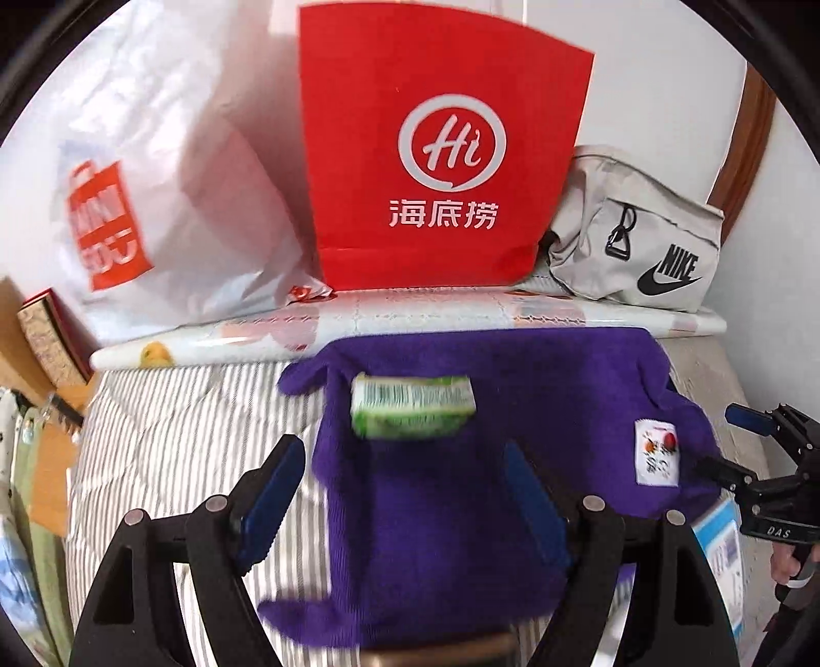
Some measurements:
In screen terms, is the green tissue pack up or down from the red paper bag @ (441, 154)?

down

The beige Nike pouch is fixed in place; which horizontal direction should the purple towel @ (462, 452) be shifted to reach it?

right

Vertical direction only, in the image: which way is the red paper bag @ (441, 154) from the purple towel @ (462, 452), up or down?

up

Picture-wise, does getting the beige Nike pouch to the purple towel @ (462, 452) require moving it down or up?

down

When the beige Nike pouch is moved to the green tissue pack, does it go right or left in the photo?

left

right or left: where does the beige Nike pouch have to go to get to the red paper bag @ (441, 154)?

left

